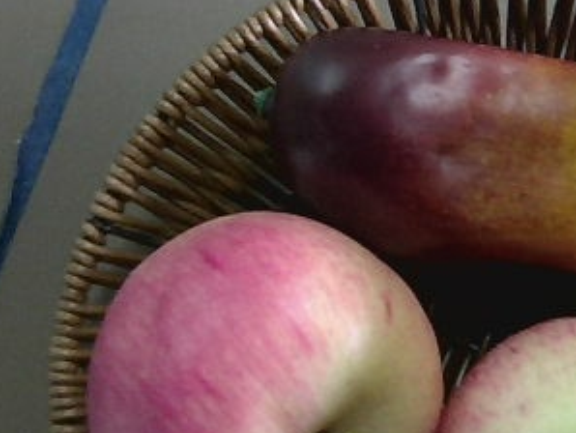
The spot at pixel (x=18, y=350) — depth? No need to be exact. 0.30 metres.
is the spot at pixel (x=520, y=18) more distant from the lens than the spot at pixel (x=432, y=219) Yes.
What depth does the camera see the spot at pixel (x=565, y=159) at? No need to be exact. 0.21 metres.
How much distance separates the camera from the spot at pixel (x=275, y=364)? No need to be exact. 0.19 metres.
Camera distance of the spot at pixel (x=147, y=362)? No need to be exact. 0.20 metres.
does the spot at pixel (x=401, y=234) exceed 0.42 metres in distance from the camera No.
